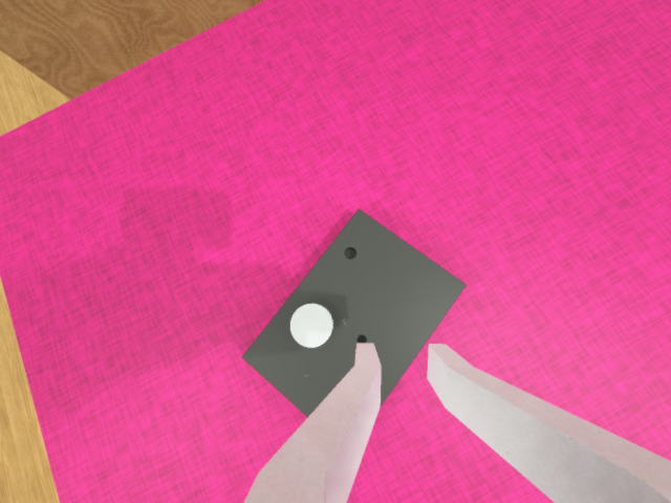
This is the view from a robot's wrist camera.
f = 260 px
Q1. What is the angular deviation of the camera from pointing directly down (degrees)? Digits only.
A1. 11

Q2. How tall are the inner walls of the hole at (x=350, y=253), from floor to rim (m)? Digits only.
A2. 0.007

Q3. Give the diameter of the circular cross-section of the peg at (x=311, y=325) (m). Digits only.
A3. 0.026

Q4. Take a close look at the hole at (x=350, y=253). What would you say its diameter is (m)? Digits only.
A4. 0.008

